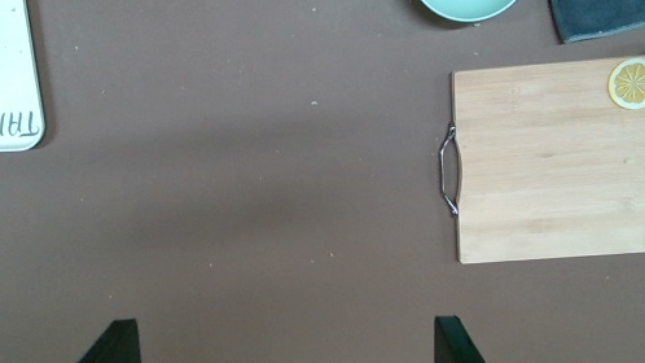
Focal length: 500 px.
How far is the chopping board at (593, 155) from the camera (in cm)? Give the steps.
Real span: about 23.6 cm
Edges: (590, 61), (598, 254)
Apparent span = sqrt((598 - 590)^2 + (254 - 61)^2) = 193 px
Depth = focal length * real span / apparent span = 500 * 23.6 / 193 = 61.1 cm
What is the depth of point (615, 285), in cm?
62.5
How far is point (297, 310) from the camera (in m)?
0.650
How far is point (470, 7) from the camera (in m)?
0.544
